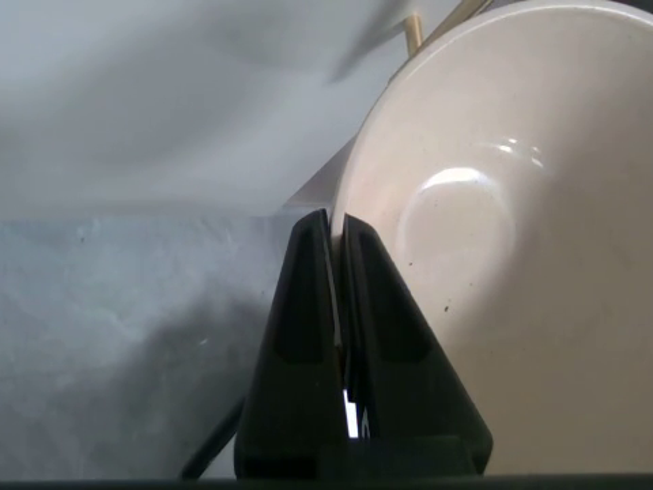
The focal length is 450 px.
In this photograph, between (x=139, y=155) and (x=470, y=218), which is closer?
(x=470, y=218)

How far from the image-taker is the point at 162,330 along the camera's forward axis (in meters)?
0.704

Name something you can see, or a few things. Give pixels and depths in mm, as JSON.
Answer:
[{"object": "cream round bowl", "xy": [547, 245], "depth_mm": 181}]

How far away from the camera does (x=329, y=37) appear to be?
26.1 centimetres

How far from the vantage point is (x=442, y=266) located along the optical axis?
178mm

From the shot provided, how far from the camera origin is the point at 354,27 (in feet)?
0.836

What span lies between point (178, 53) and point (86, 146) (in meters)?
0.167

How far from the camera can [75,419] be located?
0.638m

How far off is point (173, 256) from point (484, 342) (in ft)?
2.071

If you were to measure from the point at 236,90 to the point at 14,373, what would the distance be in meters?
0.578

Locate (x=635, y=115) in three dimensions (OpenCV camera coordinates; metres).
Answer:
(0.100, -0.042, 0.149)

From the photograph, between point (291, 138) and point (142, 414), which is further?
point (142, 414)

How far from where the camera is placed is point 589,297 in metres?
0.174

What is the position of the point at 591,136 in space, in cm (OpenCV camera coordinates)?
(9.3, -3.8, 16.2)

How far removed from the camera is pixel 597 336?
16.9 centimetres

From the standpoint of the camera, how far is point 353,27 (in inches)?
10.03

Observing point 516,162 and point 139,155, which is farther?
point 139,155

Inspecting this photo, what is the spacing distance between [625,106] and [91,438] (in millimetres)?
752
